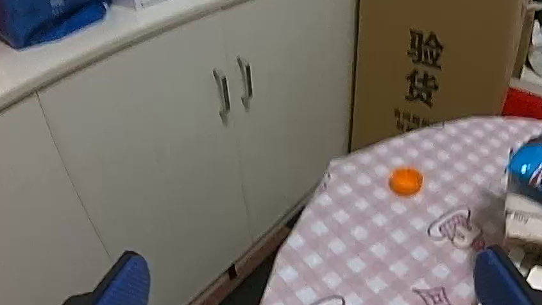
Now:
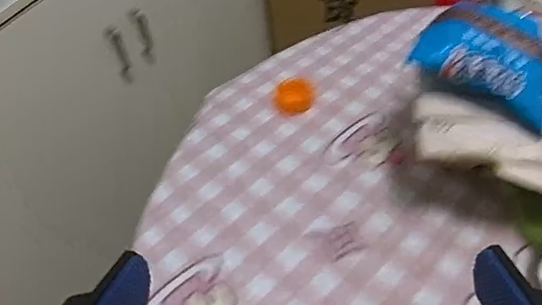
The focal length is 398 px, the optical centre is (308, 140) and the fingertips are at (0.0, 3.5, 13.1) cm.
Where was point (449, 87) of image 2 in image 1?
[532, 192]
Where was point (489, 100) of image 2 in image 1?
out of view
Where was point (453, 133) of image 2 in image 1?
[529, 224]
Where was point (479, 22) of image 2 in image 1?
out of view
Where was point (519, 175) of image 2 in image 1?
out of view
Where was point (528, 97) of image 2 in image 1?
out of view
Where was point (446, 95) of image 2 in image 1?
[526, 198]
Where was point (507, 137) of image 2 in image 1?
out of view
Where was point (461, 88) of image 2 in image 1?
[541, 193]
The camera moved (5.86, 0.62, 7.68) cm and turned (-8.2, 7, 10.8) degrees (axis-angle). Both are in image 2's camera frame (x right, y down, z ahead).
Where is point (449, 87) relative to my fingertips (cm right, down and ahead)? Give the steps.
Match in image 1: (532, 192)
Lens distortion: too large to triangulate
Depth by eye ≈ 20.1 cm
Right of the camera ≈ 7.5 cm
Down from the camera ≈ -2.8 cm
Offset = (right, down, depth) - fingertips = (7.5, -2.8, 20.1) - (0.0, 3.5, 13.1) = (7.5, -6.3, 7.0) cm
Between the fingers? no
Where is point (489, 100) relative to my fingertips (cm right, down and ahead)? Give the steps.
Match in image 1: out of view, so can't triangulate
Depth by eye ≈ 19.3 cm
Right of the camera ≈ 9.5 cm
Down from the camera ≈ -2.1 cm
Offset = (right, down, depth) - fingertips = (9.5, -2.1, 19.3) - (0.0, 3.5, 13.1) = (9.5, -5.6, 6.2) cm
Between the fingers? no
